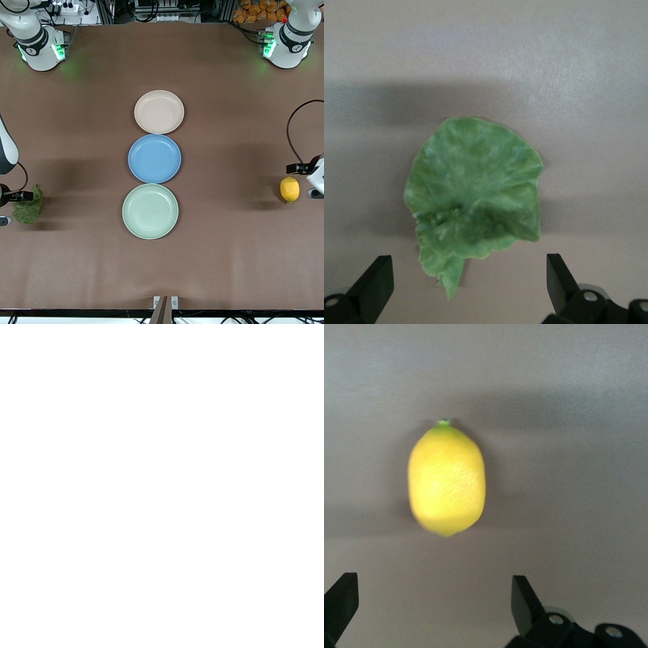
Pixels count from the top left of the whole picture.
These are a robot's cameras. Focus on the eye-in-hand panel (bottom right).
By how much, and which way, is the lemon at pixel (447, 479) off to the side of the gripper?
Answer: I'd say 0.008 m to the right.
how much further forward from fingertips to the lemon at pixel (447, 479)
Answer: 0.021 m.
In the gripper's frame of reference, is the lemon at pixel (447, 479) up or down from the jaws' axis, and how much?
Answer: Looks like 0.067 m up.
